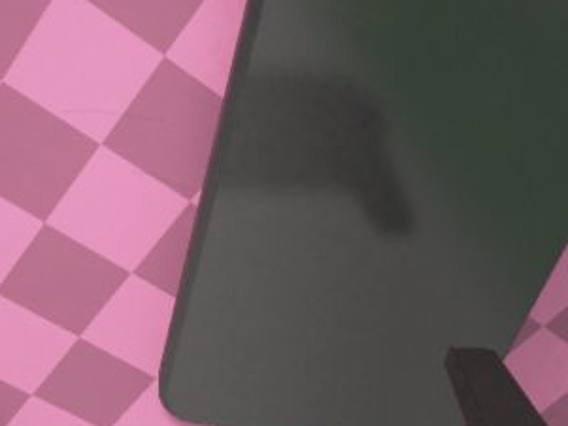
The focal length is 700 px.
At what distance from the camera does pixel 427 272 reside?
14.3 centimetres

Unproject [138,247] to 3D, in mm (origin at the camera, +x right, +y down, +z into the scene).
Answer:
(-30, 7, 141)

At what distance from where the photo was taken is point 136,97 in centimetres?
12.6

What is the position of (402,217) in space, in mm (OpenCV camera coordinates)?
(22, 1, 136)

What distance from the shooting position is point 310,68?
12.0 cm

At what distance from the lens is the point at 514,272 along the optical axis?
0.146 meters

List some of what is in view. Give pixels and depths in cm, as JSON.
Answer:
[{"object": "phone", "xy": [442, 81], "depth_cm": 12.4}]

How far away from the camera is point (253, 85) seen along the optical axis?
12.0 cm

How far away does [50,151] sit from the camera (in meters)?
0.129

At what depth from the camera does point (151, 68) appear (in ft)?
0.408

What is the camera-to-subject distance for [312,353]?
0.491 ft
